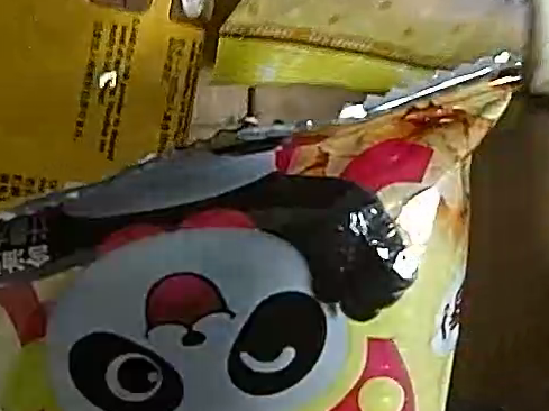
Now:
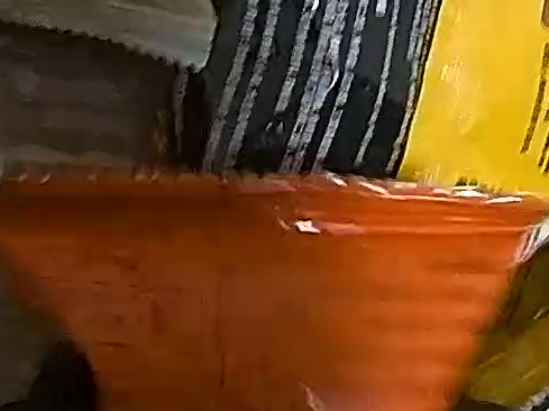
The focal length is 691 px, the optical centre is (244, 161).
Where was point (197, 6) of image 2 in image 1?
out of view
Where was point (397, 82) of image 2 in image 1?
out of view
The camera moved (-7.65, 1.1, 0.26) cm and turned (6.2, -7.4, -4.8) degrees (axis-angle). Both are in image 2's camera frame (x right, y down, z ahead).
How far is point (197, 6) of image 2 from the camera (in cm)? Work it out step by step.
Same point in image 1: out of view, so can't triangulate
Estimated depth ~ 13.1 cm
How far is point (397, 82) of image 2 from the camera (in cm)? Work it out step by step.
Same point in image 1: out of view, so can't triangulate
Estimated depth ~ 13.1 cm
